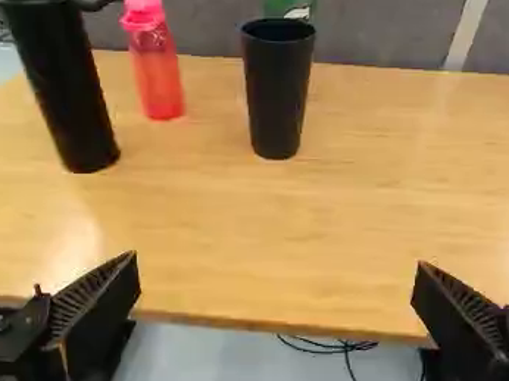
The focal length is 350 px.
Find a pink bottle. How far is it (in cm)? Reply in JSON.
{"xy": [152, 47], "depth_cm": 49.7}
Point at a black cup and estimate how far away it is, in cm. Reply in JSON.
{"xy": [277, 44], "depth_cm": 38.2}
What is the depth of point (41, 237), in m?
0.377
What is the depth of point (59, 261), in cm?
35.6
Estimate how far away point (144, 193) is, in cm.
44.1
